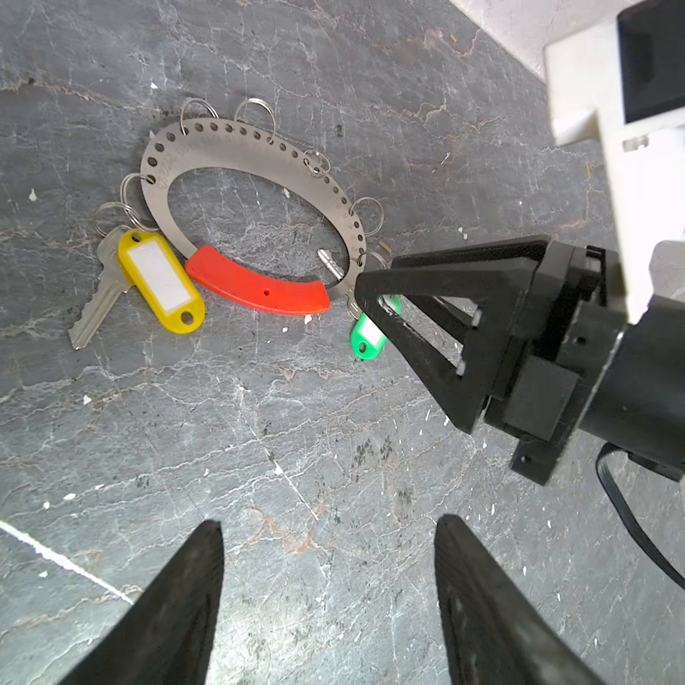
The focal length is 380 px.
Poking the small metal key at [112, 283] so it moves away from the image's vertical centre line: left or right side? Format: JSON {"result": "right"}
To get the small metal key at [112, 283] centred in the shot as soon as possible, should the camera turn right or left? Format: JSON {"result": "left"}
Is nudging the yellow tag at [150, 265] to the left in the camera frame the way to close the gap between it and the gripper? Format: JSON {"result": "no"}
